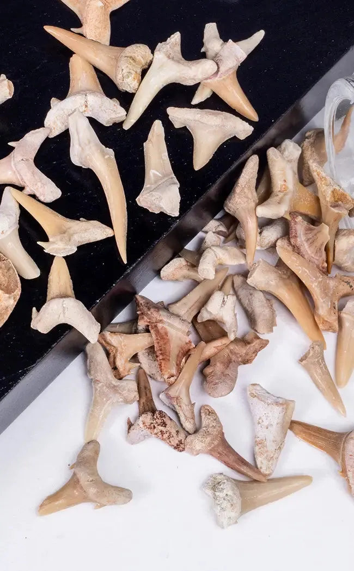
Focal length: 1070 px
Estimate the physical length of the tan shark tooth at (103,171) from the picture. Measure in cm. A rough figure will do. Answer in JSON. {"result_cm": 3}
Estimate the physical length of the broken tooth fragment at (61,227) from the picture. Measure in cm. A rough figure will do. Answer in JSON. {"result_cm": 2}
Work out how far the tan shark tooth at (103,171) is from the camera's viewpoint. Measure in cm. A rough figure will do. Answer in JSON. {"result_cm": 20}
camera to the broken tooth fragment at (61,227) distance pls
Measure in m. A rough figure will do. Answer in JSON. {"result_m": 0.20}
